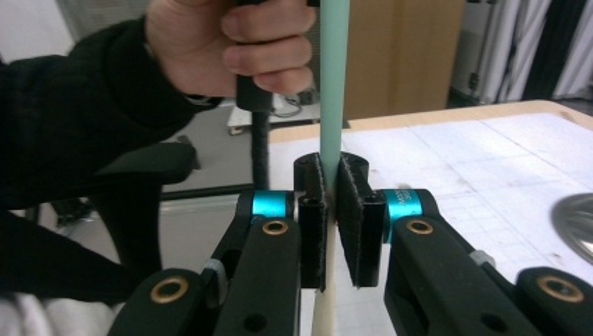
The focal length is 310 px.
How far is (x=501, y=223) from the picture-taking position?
0.317m

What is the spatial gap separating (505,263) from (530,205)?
0.354 ft

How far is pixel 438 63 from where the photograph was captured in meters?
1.903

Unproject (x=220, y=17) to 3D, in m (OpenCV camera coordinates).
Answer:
(-0.047, -0.092, 0.185)

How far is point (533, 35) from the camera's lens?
116.3 cm

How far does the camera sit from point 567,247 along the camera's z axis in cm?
28.3

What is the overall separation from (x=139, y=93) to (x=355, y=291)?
0.236 metres

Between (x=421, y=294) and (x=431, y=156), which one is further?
(x=431, y=156)

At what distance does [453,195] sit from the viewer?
36.3 centimetres

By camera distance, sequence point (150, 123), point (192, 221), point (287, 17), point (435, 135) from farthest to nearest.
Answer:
point (192, 221)
point (435, 135)
point (150, 123)
point (287, 17)

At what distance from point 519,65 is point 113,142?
143.1 centimetres

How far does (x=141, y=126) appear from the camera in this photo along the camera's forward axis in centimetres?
24.6

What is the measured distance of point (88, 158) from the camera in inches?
10.69

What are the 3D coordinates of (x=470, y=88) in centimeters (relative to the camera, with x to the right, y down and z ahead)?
(125.1, -56.4, 217.0)

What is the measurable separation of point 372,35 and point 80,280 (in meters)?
1.853

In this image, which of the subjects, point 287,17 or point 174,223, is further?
point 174,223

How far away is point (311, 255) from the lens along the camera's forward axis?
0.084m
